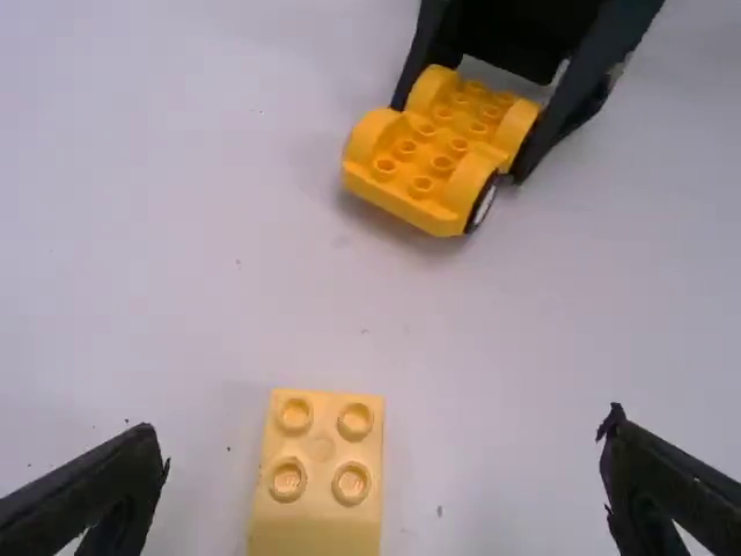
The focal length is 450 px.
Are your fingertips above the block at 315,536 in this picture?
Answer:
yes
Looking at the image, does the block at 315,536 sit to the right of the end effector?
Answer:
no
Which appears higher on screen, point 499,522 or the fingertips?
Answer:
the fingertips
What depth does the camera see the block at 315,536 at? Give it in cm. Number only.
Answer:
10.7
